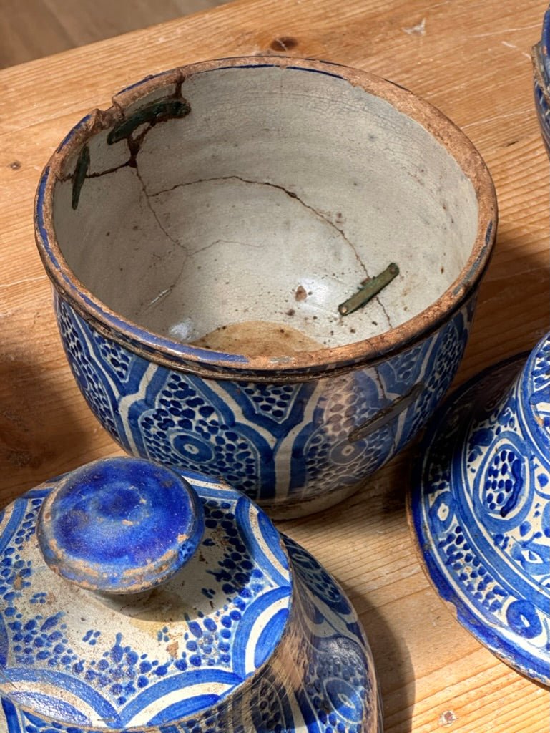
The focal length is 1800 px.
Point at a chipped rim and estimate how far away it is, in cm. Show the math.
Position in the image: (269, 364)
Edge pixels: (38, 247), (496, 221)
Span in pixels = sqrt((496 - 38)^2 + (247 - 221)^2) = 459 px
True span ≈ 22.0 cm
Depth = focal length * true span / span in pixels = 1800 * 22.0 / 459 = 86.3 cm
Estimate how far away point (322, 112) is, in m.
0.995
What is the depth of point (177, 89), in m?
0.964
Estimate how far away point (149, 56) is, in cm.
116.6
